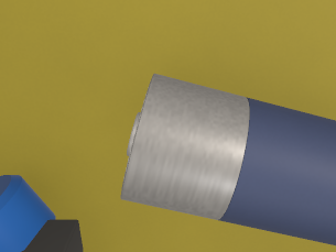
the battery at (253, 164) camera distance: 9.6 cm
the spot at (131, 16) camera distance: 11.4 cm
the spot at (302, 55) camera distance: 11.5 cm
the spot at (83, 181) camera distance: 14.1 cm
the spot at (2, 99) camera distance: 13.0 cm
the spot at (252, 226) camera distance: 10.7 cm
